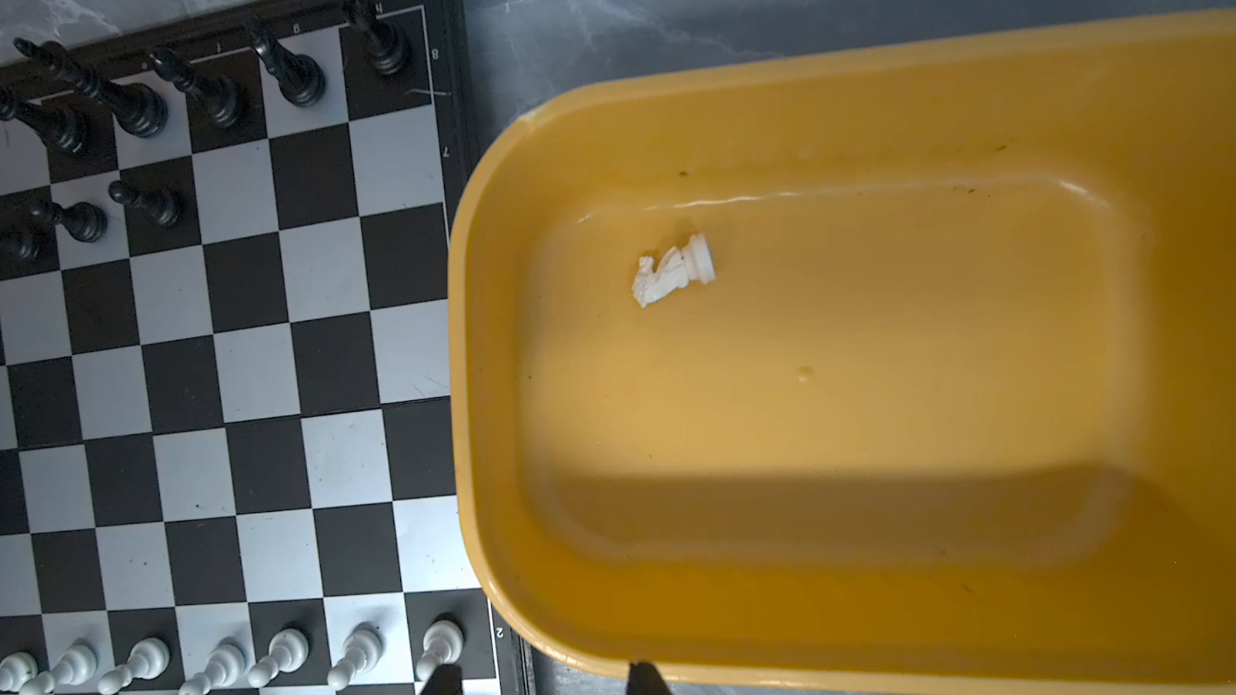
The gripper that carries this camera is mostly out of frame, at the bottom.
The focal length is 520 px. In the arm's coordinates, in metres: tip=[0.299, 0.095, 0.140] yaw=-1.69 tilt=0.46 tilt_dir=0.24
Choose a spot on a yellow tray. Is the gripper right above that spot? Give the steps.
Yellow tray: pixel (486, 348)
Going straight down, the gripper lands at: (588, 513)
Error right in the picture ≈ -0.031 m
Error up in the picture ≈ 0.062 m
Picture right, in the arm's axes = (cos(yaw), sin(yaw)) = (cos(-1.69), sin(-1.69)) = (-0.119, -0.993)
Picture up, in the arm's axes = (-sin(yaw), cos(yaw)) = (0.993, -0.119)
Move = error right × picture right + error up × picture up = -0.031 × (-0.119, -0.993) + 0.062 × (0.993, -0.119) = (0.065, 0.023) m
Goal = tip + move = (0.299, 0.095) + (0.065, 0.023) = (0.364, 0.118) m
Distance to move = √(0.065² + 0.023²) = 0.069 m
Lined up (within 0.02 m)? 0.069 ≥ 0.02, so no
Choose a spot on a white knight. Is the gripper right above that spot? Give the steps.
White knight: pixel (670, 268)
Going straight down, the gripper lands at: (588, 513)
Error right in the picture ≈ 0.032 m
Error up in the picture ≈ 0.091 m
Picture right, in the arm's axes = (cos(yaw), sin(yaw)) = (cos(-1.69), sin(-1.69)) = (-0.119, -0.993)
Picture up, in the arm's axes = (-sin(yaw), cos(yaw)) = (0.993, -0.119)
Move = error right × picture right + error up × picture up = 0.032 × (-0.119, -0.993) + 0.091 × (0.993, -0.119) = (0.087, -0.043) m
Goal = tip + move = (0.299, 0.095) + (0.087, -0.043) = (0.386, 0.052) m
Distance to move = √(0.087² + (-0.043)²) = 0.097 m
Lined up (within 0.02 m)? 0.097 ≥ 0.02, so no
